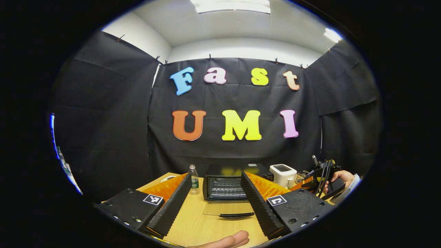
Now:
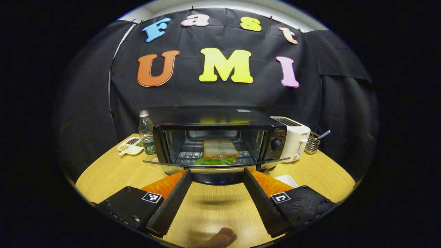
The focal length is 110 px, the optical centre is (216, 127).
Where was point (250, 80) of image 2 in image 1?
[259, 137]
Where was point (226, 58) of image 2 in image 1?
[241, 119]
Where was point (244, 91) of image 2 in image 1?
[255, 146]
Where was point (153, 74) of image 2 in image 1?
[186, 130]
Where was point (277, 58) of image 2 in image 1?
[281, 112]
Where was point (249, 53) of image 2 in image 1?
[259, 113]
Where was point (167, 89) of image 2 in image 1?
[197, 143]
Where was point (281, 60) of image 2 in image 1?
[284, 114]
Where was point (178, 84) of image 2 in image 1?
[206, 140]
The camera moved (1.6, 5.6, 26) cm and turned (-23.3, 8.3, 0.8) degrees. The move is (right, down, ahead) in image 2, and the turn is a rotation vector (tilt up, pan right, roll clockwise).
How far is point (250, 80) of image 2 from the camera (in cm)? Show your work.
In image 1: (259, 137)
Lens distortion: too large to triangulate
Depth ~ 58.5 cm
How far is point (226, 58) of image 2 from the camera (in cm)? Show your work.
In image 1: (241, 119)
Lens distortion: too large to triangulate
Depth ~ 54.2 cm
